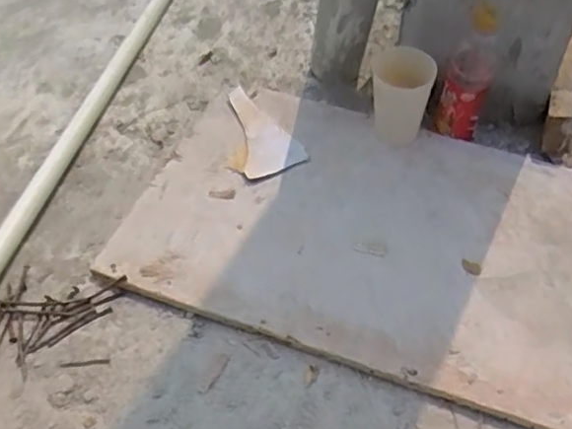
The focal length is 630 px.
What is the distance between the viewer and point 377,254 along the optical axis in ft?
2.296

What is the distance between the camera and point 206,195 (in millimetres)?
750

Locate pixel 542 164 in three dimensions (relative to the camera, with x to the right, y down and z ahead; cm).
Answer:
(32.5, -6.4, 78.2)

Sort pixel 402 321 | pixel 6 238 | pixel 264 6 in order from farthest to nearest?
1. pixel 264 6
2. pixel 6 238
3. pixel 402 321

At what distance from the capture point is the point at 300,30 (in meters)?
1.002

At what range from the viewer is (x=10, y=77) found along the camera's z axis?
91.0cm

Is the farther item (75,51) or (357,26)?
(75,51)

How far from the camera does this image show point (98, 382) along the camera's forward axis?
615 mm

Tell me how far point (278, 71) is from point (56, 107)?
12.26 inches

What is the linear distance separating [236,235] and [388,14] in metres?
0.539

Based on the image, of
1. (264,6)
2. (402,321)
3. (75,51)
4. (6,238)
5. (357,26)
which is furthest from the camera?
(264,6)

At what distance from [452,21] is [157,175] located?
40.4 centimetres

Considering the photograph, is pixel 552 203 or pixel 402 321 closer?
pixel 402 321

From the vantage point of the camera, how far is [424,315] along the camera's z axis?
0.642 m

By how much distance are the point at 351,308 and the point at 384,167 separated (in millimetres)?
209

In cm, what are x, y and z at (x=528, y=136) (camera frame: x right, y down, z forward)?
(33.2, -10.7, 84.9)

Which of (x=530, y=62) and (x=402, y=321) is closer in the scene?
(x=402, y=321)

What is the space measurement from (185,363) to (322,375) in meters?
0.135

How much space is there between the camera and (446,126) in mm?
808

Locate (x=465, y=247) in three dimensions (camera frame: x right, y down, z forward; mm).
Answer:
(201, 36, 697)

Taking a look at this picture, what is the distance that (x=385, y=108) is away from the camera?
0.770 metres

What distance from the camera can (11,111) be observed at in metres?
0.867

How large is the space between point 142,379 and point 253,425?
119 millimetres
